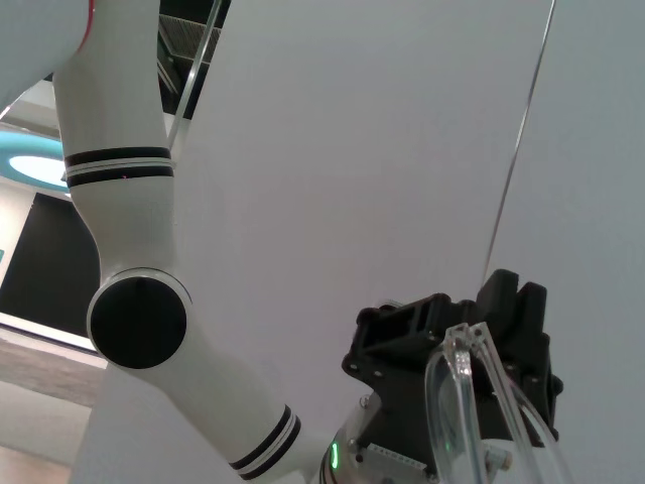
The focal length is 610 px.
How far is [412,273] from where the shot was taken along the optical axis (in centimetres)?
69.6

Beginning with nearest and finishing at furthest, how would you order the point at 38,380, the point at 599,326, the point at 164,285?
the point at 164,285 → the point at 599,326 → the point at 38,380

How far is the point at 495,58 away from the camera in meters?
0.720

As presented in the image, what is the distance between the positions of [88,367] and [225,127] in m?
5.080

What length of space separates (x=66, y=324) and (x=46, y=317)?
6.58 inches

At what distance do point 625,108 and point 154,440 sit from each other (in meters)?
0.653

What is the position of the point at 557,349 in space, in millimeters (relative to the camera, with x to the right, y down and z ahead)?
(250, 116, 672)

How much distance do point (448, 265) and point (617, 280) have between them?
0.183 metres

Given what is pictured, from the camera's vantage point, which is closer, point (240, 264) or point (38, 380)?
point (240, 264)

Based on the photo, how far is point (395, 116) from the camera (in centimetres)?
72.0

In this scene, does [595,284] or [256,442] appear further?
[595,284]

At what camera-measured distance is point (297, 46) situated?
73.2cm

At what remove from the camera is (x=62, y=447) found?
3662 millimetres

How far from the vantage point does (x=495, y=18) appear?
72.6 cm

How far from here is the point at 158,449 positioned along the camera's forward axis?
0.683 metres

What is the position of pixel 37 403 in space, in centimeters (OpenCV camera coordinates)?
(-201.5, 110.8, 426.0)

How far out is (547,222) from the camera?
0.693 metres

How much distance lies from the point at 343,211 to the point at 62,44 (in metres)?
0.429

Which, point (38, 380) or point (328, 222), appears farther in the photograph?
point (38, 380)

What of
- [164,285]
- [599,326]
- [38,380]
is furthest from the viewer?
[38,380]

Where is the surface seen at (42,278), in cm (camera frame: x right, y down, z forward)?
(-231.5, 28.4, 497.7)

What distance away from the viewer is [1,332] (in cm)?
513.8

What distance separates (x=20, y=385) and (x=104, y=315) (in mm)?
4782
